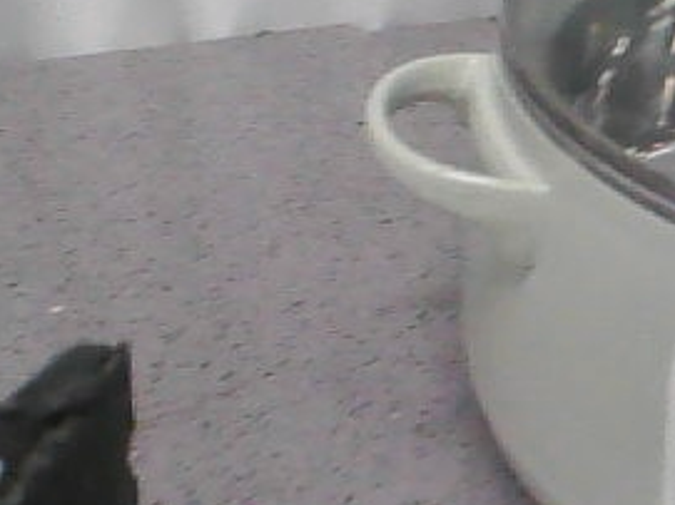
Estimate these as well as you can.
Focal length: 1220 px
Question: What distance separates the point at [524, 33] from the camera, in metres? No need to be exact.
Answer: I'd say 0.34 metres.

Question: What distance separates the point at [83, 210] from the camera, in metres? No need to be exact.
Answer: I'd say 0.53 metres.

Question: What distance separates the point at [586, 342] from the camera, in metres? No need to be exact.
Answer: I'd say 0.31 metres.

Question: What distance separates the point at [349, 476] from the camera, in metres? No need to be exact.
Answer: I'd say 0.40 metres.

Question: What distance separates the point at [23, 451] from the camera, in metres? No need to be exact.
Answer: I'd say 0.09 metres.

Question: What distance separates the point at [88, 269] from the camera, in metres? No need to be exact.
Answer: I'd say 0.49 metres.

